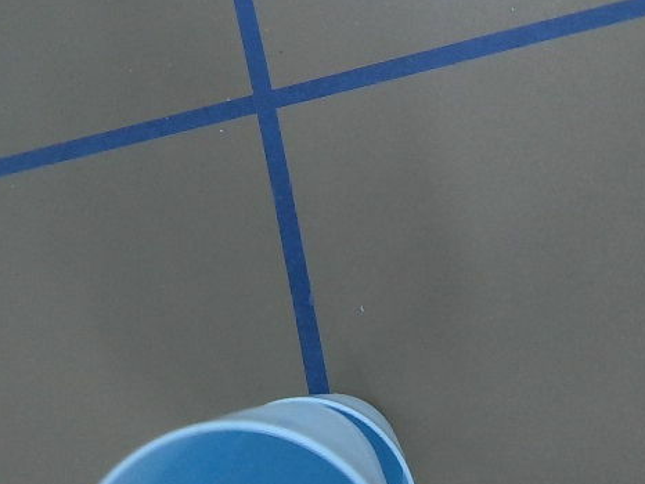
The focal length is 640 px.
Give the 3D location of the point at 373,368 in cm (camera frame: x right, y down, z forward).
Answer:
(2.4, 5.9, 30.2)

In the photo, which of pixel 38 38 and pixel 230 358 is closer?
pixel 230 358

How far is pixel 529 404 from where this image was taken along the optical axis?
11.39 inches

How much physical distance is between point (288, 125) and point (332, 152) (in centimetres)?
2.7

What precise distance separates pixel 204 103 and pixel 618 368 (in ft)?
0.77

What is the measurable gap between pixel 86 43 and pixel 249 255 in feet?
0.48

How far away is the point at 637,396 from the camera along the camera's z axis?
28.2cm

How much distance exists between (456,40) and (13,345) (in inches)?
10.69

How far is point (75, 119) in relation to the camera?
0.34m

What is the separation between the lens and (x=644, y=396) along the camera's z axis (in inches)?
11.08

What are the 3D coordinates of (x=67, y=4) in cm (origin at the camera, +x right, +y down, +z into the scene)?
(-13.8, -12.9, 34.5)

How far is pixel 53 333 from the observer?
1.087ft

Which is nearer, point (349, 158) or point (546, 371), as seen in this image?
point (546, 371)

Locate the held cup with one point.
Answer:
(237, 483)

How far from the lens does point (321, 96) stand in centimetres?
31.7

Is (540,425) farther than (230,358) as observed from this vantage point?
No

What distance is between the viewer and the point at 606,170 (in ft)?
0.95

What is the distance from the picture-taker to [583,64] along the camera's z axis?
296mm
